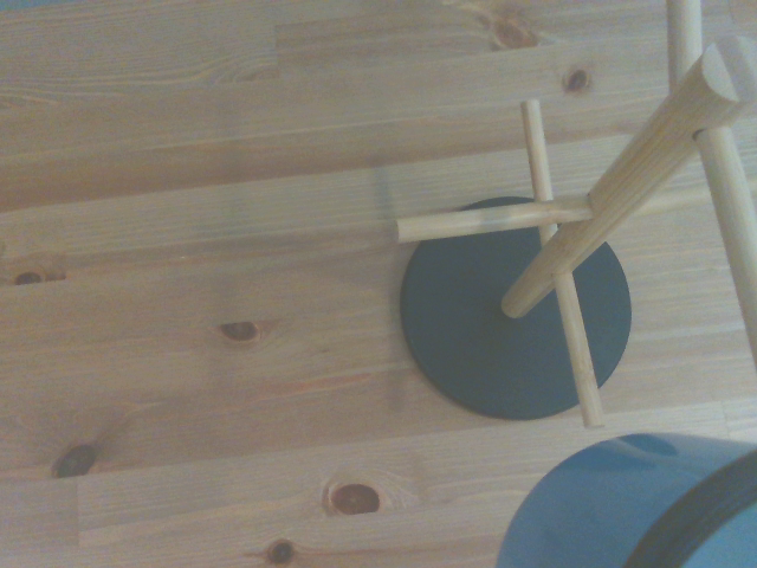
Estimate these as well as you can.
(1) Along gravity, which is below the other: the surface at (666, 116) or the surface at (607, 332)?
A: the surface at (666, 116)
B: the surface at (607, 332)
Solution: B: the surface at (607, 332)
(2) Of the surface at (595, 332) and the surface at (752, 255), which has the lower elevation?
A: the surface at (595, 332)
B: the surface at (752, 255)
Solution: A: the surface at (595, 332)
